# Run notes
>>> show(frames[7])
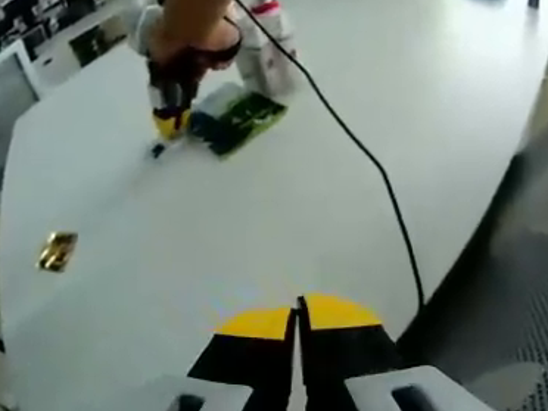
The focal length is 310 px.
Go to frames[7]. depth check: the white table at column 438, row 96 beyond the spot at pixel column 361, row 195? yep
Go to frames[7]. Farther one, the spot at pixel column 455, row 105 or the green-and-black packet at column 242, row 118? The green-and-black packet at column 242, row 118 is farther.
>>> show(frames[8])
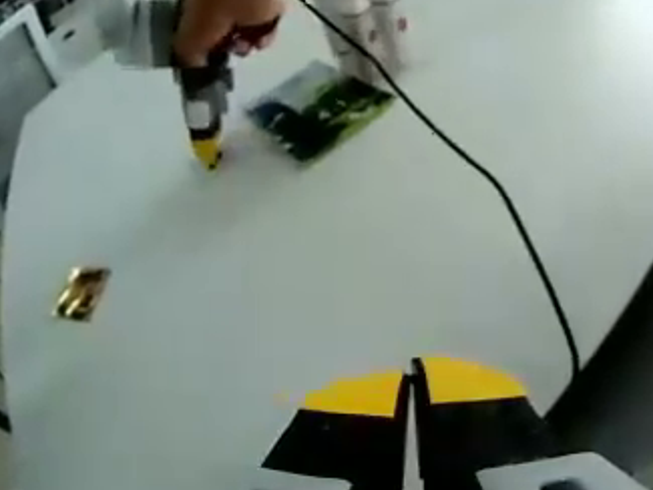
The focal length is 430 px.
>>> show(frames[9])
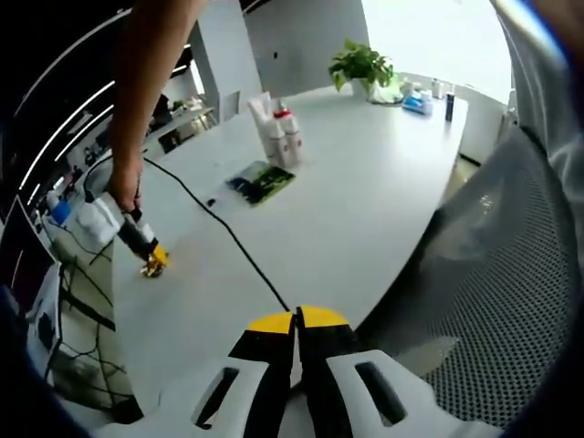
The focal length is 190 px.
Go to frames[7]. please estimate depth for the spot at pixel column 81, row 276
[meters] Roughly 0.314 meters from the viewpoint.
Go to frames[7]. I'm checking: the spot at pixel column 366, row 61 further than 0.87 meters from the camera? nope
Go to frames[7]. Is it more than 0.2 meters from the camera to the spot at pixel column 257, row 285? yep
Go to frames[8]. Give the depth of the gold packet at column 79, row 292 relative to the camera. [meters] Roughly 0.384 meters from the viewpoint.
